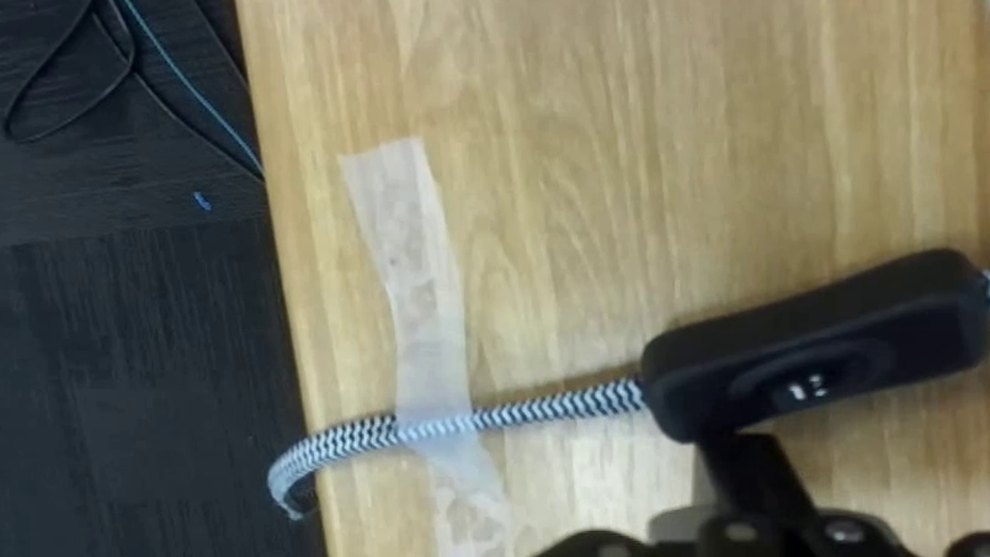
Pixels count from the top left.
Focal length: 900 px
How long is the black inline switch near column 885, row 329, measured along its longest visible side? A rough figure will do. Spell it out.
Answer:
two inches
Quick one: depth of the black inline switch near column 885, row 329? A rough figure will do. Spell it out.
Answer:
six inches
